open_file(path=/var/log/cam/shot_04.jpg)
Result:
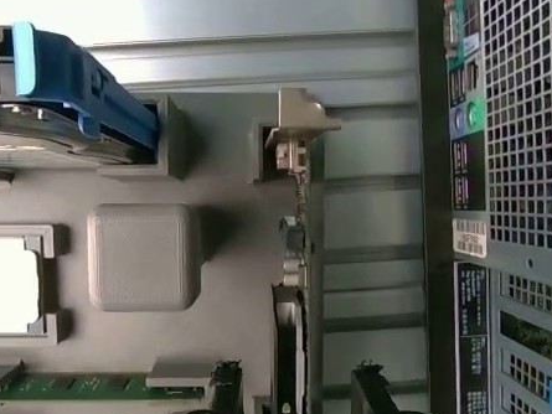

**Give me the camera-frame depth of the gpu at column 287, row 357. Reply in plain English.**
196 mm or so.

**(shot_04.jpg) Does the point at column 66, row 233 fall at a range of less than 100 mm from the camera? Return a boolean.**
false

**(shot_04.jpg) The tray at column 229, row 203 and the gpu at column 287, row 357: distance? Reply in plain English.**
They're about 102 mm apart.

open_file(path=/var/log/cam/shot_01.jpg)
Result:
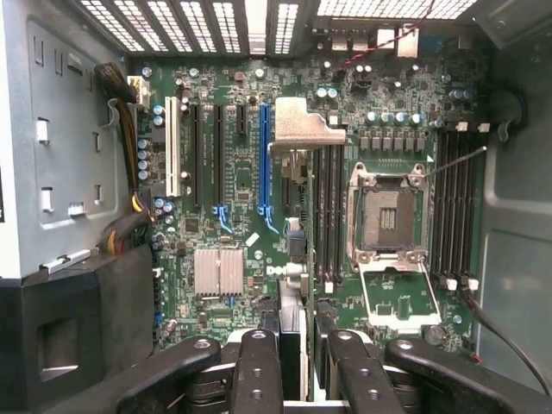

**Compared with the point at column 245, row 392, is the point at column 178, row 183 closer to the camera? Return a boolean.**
false

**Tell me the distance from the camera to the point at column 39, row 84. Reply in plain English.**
Close to 185 mm.

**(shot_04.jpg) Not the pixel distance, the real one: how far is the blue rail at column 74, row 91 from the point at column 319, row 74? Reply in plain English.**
Somewhere around 174 mm.

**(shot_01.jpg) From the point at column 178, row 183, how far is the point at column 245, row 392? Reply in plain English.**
Somewhere around 248 mm.

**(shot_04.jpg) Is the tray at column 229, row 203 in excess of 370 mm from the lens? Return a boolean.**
false

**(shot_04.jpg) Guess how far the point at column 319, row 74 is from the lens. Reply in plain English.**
The camera is 275 mm from the point at column 319, row 74.

